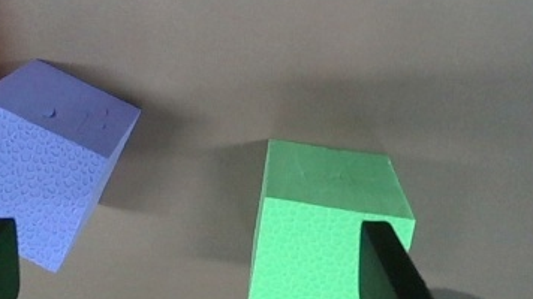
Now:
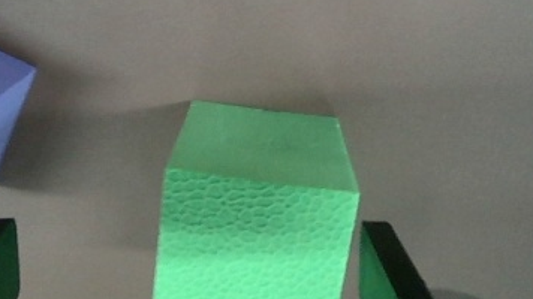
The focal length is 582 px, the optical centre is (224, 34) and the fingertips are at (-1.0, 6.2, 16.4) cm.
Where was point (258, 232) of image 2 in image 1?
[335, 248]
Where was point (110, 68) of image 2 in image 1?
[199, 109]
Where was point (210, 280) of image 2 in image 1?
[295, 285]
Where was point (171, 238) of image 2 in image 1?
[267, 252]
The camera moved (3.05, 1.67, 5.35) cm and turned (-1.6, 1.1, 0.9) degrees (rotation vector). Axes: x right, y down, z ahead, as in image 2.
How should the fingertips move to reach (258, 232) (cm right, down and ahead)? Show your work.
Same point in image 1: (335, 248)
Lens distortion: small
With the camera's turn undone = (335, 248) rotated by (1.6, -1.1, -0.9) degrees = (326, 227)
Parallax in x = 326 - 258 = 68 px
Pixels from centre = 326 - 224 = 102 px
Depth = (focal length * move right - pixels from centre * move ahead) / parallax = (582 * 3.05 - 102 * 5.35) / 68 = (1775.1 - 545.7) / 68 = 1229.4 / 68 = 18.1 cm
Right of the camera = (x - centre x) * depth / focal length = (258 - 224) * 18.1 / 582 = 1.1 cm
Down from the camera = (y - centre y) * depth / focal length = (232 - 34) * 18.1 / 582 = 6.2 cm
Offset = (right, down, depth) - fingertips = (1.1, 6.2, 18.1) - (-1.0, 6.2, 16.4) = (2.1, 0.0, 1.7) cm
Is that point where the fingertips would close? no
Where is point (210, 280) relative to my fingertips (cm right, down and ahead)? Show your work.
Same point in image 1: (295, 285)
Lens distortion: small
With the camera's turn undone = (295, 285) rotated by (1.6, -1.1, -0.9) degrees = (287, 264)
Parallax in x = 287 - 210 = 77 px
Pixels from centre = 287 - 224 = 63 px
Depth = (focal length * move right - pixels from centre * move ahead) / parallax = (582 * 3.05 - 63 * 5.35) / 77 = (1775.1 - 337.05) / 77 = 1438.05 / 77 = 18.7 cm
Right of the camera = (x - centre x) * depth / focal length = (210 - 224) * 18.7 / 582 = -0.4 cm
Down from the camera = (y - centre y) * depth / focal length = (280 - 34) * 18.7 / 582 = 7.9 cm
Offset = (right, down, depth) - fingertips = (-0.4, 7.9, 18.7) - (-1.0, 6.2, 16.4) = (0.6, 1.7, 2.3) cm
Is that point where the fingertips would close? no
